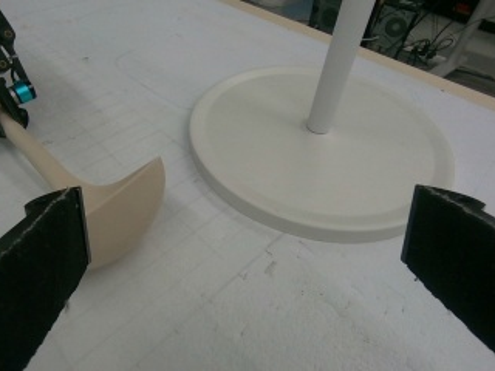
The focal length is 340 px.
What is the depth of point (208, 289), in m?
0.186
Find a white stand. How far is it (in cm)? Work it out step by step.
Location: (324, 186)
Opposite edges: (190, 128), (450, 183)
Apparent size = sqrt((450 - 190)^2 + (183 - 128)^2) = 266 px
Actual size: about 19.3 cm
Depth = focal length * actual size / apparent size = 340 * 19.3 / 266 = 24.7 cm
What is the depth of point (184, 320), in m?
0.174
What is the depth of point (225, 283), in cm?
19.0
